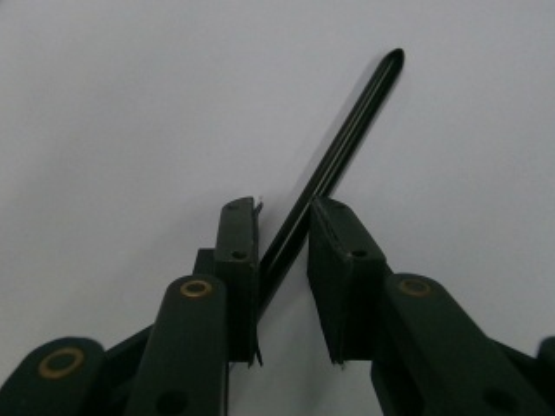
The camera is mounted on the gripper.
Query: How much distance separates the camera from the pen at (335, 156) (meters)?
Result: 0.117 meters
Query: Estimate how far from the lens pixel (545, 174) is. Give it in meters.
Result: 0.120 meters
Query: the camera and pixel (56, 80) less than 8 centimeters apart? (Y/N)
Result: N
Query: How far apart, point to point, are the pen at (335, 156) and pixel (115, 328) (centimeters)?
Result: 8.3 centimeters
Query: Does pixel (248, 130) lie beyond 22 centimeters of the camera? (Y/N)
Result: N
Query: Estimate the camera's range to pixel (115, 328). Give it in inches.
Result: 4.2 inches
